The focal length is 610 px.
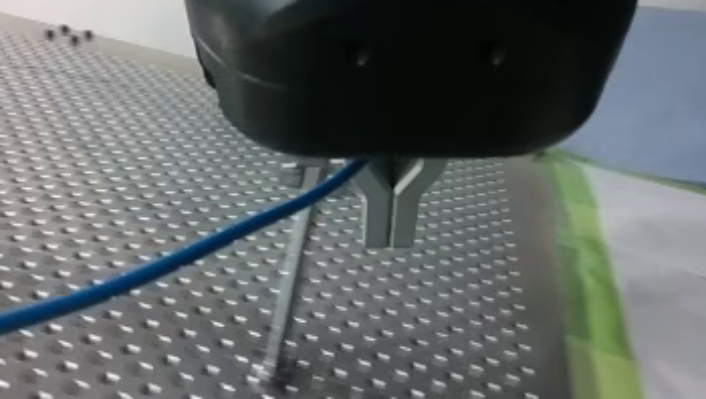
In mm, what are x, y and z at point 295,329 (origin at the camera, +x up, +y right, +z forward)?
(-70, -31, 330)

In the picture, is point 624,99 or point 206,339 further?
point 624,99

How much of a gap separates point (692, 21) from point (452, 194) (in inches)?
29.47

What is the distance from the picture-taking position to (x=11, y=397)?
25.5 centimetres

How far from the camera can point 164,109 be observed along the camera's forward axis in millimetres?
561

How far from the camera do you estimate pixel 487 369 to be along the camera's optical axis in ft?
1.092

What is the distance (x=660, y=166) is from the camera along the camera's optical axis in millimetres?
713

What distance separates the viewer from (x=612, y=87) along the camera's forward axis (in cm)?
84.5

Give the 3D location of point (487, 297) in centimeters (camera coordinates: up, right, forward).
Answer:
(-6.3, 8.6, 39.7)

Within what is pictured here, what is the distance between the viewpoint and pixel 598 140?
74.4cm

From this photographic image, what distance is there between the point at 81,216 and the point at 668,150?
2.145 ft

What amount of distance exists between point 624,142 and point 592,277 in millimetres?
357

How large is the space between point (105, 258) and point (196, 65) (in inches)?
15.49

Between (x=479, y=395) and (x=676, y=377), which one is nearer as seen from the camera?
(x=479, y=395)

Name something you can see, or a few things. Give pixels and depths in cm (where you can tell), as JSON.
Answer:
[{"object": "thin post", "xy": [291, 275], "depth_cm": 26.7}, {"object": "blue cable", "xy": [142, 275]}]

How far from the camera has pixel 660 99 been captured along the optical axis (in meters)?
0.827

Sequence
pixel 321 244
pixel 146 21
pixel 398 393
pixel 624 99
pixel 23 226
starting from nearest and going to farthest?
pixel 398 393
pixel 23 226
pixel 321 244
pixel 624 99
pixel 146 21

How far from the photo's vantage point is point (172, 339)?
305 mm
